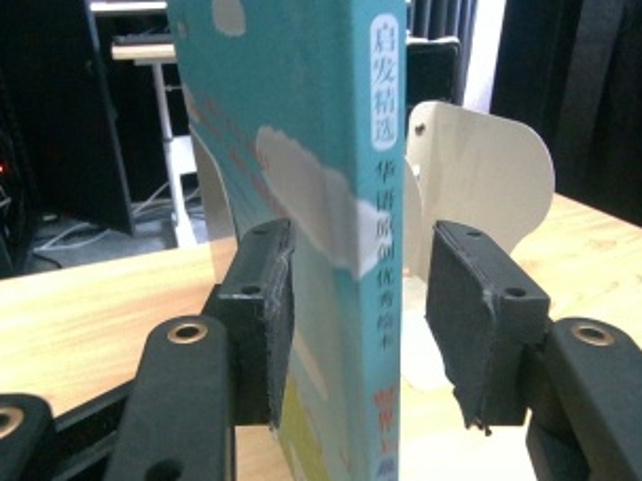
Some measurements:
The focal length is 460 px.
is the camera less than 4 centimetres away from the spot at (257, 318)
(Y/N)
N.
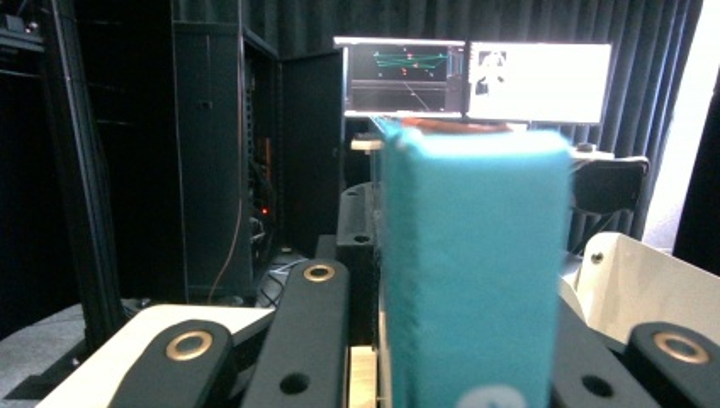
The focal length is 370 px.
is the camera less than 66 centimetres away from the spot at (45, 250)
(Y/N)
N.
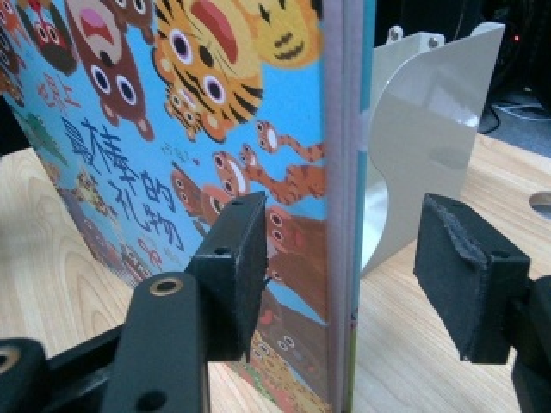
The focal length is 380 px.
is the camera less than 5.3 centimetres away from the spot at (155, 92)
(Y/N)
N.
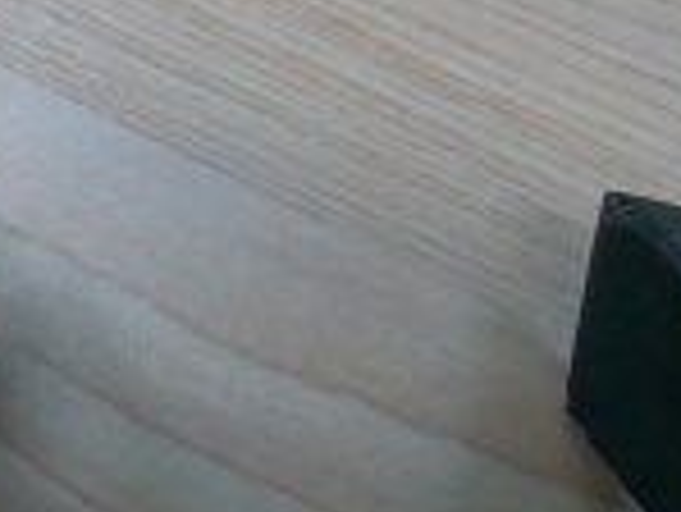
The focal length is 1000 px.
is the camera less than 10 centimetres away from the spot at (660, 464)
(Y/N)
Y.
